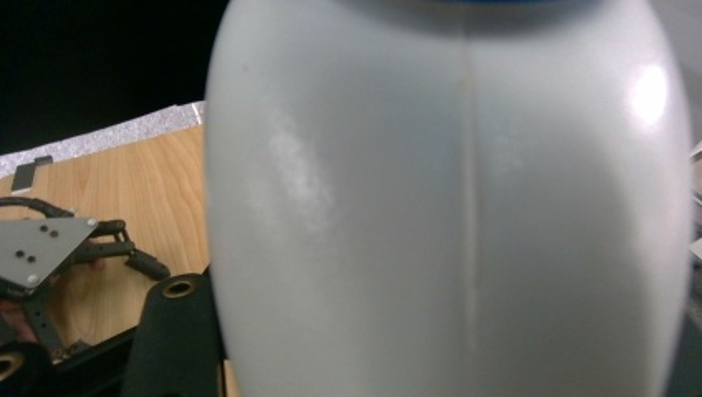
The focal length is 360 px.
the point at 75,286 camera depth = 358 mm
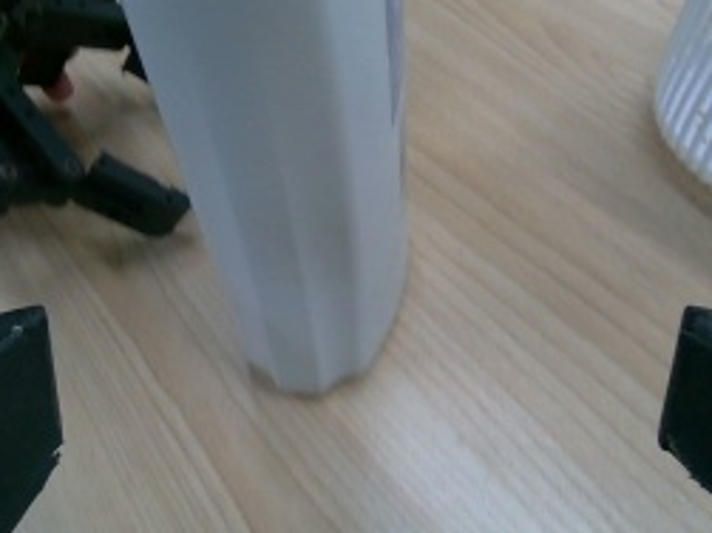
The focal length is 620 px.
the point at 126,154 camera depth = 280 mm
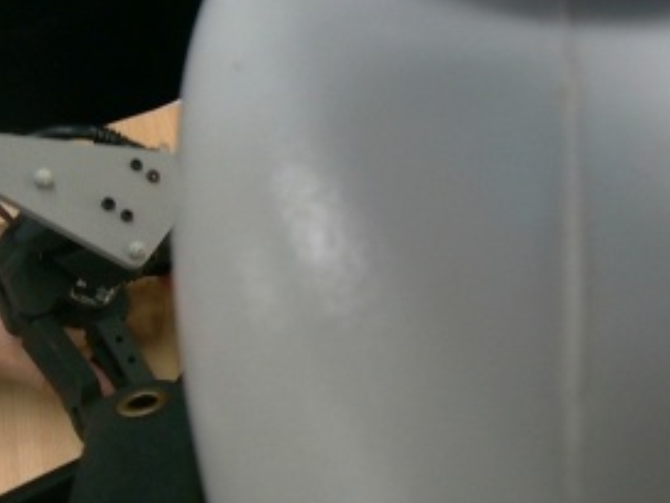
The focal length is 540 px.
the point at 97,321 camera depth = 240 mm
